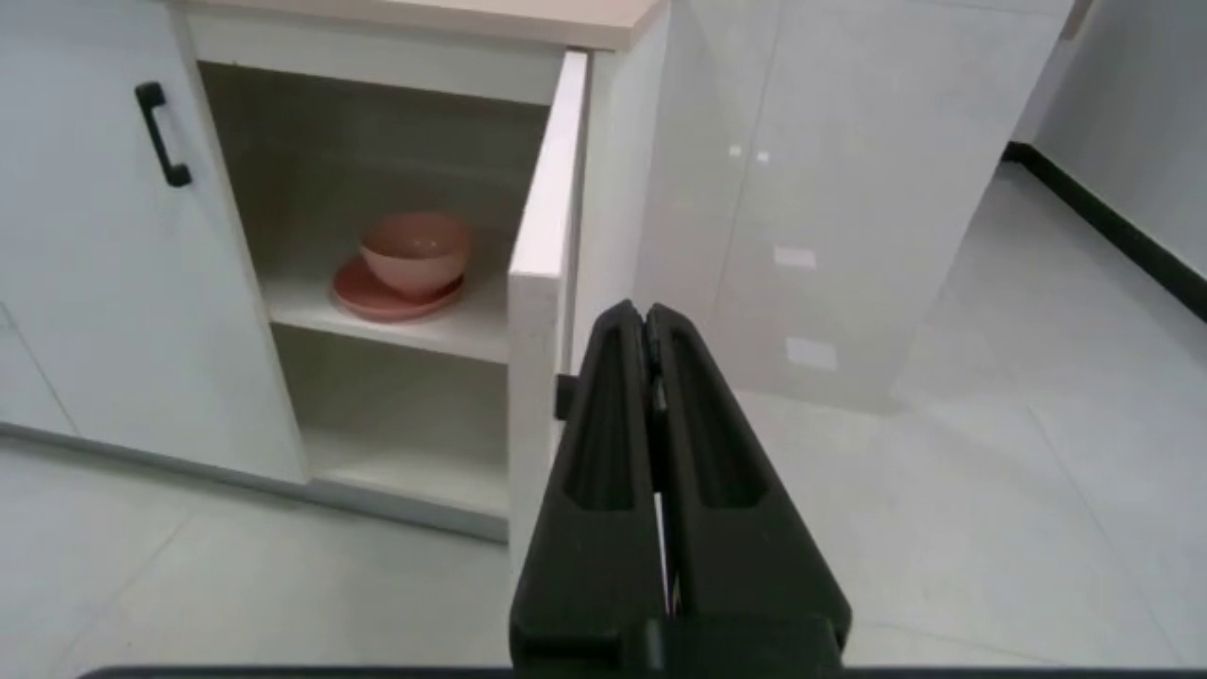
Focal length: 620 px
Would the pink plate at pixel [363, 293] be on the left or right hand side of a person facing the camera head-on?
right
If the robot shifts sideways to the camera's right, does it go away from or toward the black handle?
away from
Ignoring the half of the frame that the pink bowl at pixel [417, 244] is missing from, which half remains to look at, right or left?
left
